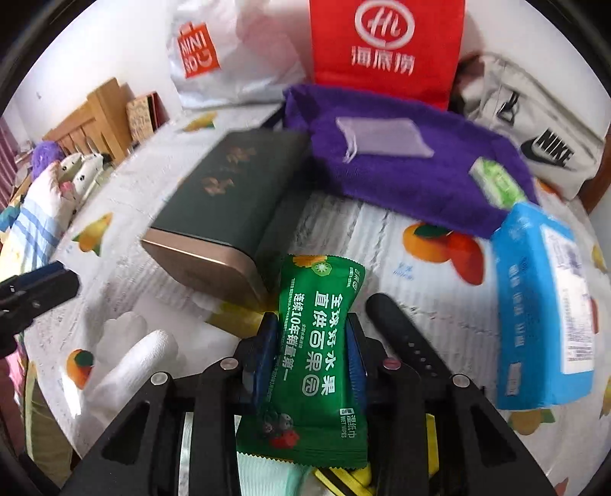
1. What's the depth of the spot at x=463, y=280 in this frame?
The spot at x=463, y=280 lies at roughly 16.1 cm from the camera.
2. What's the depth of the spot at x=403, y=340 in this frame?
The spot at x=403, y=340 lies at roughly 13.4 cm from the camera.
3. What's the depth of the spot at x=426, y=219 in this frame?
The spot at x=426, y=219 lies at roughly 18.3 cm from the camera.
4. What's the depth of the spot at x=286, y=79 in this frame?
The spot at x=286, y=79 lies at roughly 30.1 cm from the camera.
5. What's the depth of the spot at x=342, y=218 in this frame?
The spot at x=342, y=218 lies at roughly 19.4 cm from the camera.
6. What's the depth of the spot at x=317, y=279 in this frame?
The spot at x=317, y=279 lies at roughly 12.8 cm from the camera.
